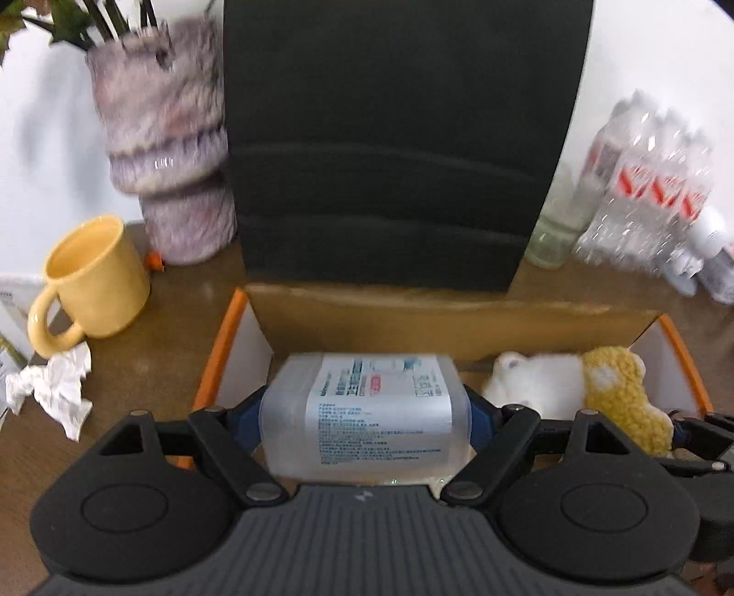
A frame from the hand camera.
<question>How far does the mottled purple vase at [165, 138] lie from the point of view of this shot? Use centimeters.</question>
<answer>21.6 cm.</answer>
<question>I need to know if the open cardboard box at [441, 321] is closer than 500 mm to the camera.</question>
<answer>Yes.</answer>
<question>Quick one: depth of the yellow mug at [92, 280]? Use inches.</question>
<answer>8.5 in.</answer>
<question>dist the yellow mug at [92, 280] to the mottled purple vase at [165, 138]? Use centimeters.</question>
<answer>13.1 cm.</answer>
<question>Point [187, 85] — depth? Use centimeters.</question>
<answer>20.1 cm.</answer>
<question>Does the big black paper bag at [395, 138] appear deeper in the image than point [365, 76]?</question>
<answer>Yes.</answer>
